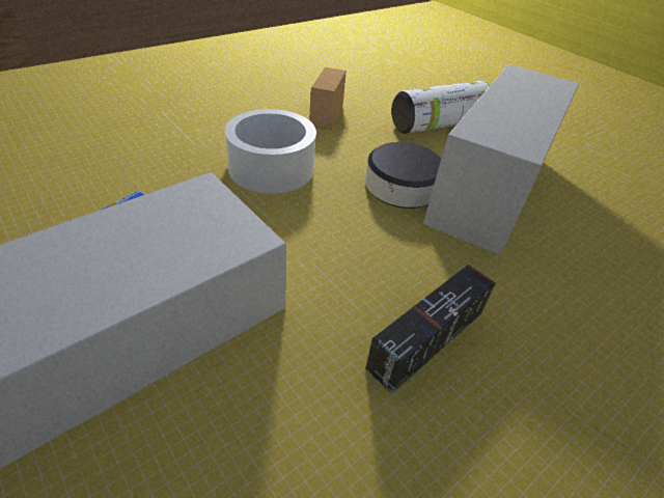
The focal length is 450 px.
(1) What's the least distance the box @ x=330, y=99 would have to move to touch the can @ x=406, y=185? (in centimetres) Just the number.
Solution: 10.0
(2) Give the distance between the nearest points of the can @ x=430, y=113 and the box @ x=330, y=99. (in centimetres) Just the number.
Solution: 6.9
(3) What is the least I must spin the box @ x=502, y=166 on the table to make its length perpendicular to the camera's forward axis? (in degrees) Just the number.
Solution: 60
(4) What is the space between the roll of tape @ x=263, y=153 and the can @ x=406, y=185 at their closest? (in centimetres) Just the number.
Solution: 5.9
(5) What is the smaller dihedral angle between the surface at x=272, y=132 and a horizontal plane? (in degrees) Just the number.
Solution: 90
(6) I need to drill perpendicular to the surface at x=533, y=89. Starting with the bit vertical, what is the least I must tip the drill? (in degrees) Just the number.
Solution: 0
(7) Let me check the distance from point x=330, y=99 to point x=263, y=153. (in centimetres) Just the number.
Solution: 16.0
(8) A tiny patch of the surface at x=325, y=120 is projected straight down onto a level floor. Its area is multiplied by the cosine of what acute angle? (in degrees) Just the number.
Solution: 90
